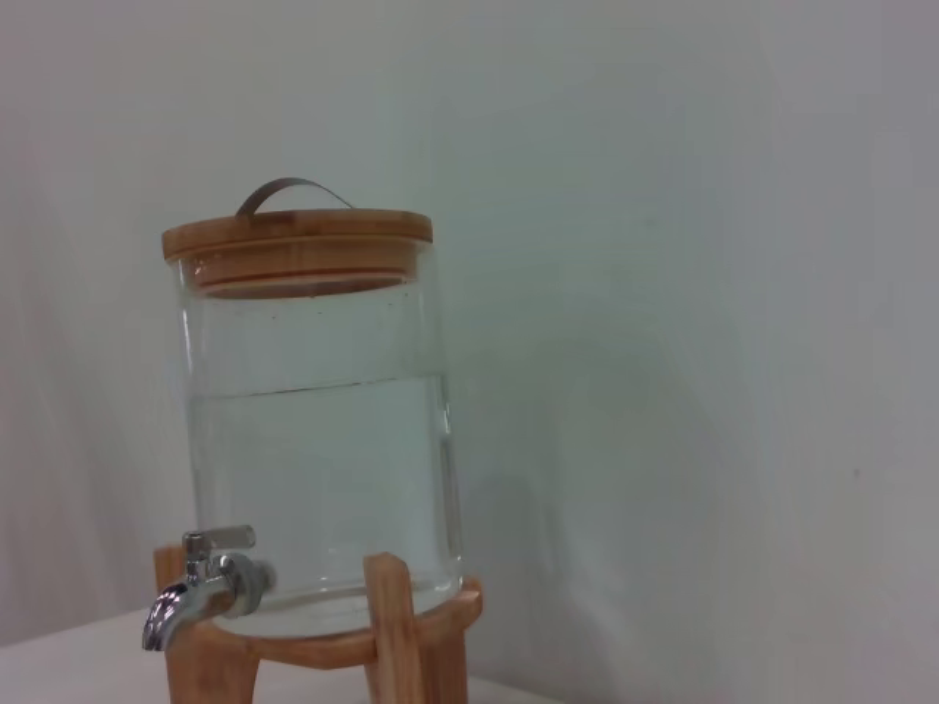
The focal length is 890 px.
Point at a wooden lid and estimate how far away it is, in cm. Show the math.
Location: (297, 242)
Edge pixels: (163, 239), (432, 239)
Size in the image = 432 − 163 = 269 px
True size ≈ 14.3 cm
Depth = focal length × true size / size in the image = 890 × 14.3 / 269 = 47.3 cm
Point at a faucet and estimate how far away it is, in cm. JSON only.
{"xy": [198, 591], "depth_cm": 45.2}
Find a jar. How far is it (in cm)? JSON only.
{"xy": [316, 442], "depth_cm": 45.7}
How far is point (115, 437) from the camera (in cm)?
102.4
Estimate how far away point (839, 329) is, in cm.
45.9
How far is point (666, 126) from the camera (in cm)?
51.7
